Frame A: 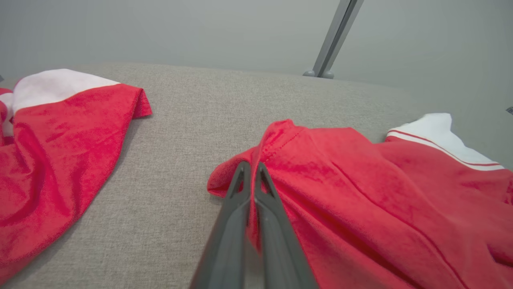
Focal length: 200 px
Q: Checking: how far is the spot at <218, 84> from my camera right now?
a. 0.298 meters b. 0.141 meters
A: a
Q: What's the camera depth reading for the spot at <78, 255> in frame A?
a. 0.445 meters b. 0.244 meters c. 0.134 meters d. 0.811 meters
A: c
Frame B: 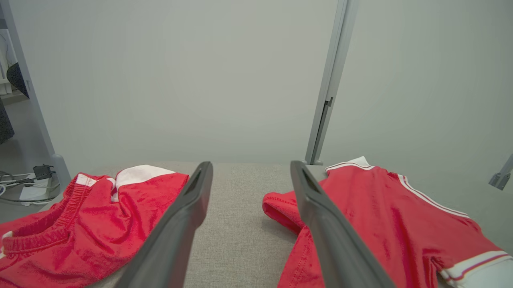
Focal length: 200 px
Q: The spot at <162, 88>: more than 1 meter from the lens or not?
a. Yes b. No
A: b
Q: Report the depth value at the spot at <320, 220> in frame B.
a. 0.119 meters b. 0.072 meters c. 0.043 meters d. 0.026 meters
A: b
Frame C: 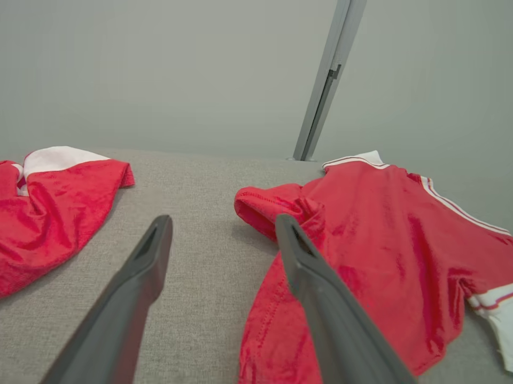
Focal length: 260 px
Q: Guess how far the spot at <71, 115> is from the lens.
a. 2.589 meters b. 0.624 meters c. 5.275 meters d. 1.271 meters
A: b
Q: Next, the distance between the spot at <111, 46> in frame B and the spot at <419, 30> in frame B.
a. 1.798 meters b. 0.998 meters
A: b
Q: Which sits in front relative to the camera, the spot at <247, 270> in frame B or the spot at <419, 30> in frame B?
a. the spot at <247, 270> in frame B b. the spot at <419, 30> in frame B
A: a
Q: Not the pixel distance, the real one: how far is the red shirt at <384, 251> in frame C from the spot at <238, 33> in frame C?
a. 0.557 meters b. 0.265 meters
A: a
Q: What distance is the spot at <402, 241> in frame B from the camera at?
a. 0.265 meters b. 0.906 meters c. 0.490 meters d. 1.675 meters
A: a
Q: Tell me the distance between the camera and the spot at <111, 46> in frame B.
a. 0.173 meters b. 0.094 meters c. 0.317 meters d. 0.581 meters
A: d
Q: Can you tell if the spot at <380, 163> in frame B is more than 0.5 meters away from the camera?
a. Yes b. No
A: a
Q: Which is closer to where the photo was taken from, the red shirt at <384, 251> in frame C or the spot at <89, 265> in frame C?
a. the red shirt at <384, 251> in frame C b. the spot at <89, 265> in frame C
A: b
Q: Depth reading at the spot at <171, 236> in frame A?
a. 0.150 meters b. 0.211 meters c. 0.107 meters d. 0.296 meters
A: a
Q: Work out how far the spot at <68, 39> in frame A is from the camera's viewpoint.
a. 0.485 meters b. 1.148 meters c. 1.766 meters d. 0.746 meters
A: a
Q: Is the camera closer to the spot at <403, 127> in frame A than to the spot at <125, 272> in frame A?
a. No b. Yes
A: a
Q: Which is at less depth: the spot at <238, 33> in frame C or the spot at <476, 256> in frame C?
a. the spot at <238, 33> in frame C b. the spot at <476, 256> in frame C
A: b
